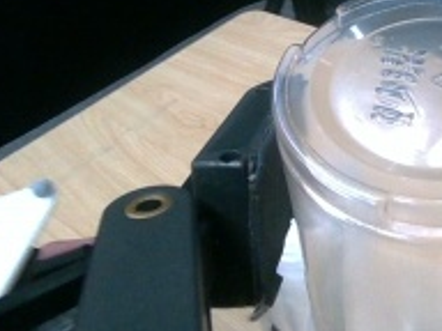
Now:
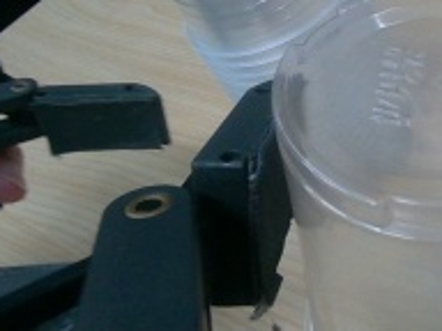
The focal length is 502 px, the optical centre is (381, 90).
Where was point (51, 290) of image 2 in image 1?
on the gripper
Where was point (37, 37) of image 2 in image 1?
[72, 163]
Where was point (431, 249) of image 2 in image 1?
moved
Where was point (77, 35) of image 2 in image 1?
[112, 176]
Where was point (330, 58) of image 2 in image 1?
moved
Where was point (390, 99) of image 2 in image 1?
moved
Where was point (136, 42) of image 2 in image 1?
hidden
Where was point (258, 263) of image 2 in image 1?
on the gripper
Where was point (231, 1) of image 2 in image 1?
out of view
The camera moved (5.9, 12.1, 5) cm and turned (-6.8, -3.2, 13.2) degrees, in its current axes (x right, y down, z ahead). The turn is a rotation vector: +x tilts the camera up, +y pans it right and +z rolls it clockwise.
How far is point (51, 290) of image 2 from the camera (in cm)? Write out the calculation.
Same point in image 1: it moves with the camera, so can't triangulate
Depth by eye ≈ 6.4 cm
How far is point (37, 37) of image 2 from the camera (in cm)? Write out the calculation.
Same point in image 1: (72, 163)
Lens distortion: small
Corrected for the turn = (72, 163) rotated by (6.8, 3.2, -13.2) degrees = (131, 164)
Disparity in y = 164 - 37 = 127 px
Pixels from centre = 164 - 90 = 74 px
Depth = (focal length × move down - pixels from centre × move ahead) / disparity = (502 × 12.1 - 74 × 5) / 127 = (6074.2 - 370) / 127 = 5704.2 / 127 = 44.9 cm
